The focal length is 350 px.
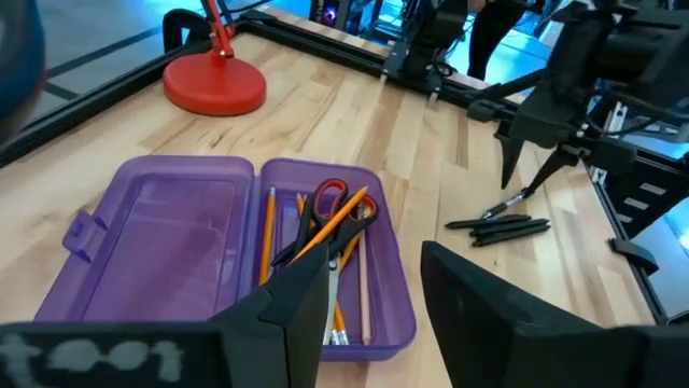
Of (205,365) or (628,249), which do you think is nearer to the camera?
(205,365)

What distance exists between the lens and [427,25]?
62.5 centimetres

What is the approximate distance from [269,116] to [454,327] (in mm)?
488

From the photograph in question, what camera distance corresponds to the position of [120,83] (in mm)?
465

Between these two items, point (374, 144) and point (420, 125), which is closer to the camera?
point (374, 144)

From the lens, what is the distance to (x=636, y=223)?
29.97 inches

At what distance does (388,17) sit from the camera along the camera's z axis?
344.8cm

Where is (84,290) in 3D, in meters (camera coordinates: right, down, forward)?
(-0.211, 0.075, 0.277)

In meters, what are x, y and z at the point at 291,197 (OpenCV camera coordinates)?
(-0.065, 0.000, 0.408)

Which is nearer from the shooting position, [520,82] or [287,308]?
[287,308]

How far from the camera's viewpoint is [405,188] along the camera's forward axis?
0.477 meters

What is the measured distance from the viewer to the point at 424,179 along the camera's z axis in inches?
19.79

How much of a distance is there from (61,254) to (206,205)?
127mm

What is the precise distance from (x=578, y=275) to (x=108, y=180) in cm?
56.1

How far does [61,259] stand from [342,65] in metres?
0.586

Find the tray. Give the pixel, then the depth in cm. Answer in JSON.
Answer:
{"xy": [383, 313], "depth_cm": 32.3}

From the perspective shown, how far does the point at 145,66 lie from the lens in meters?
0.506

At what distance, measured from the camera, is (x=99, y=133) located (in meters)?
0.411
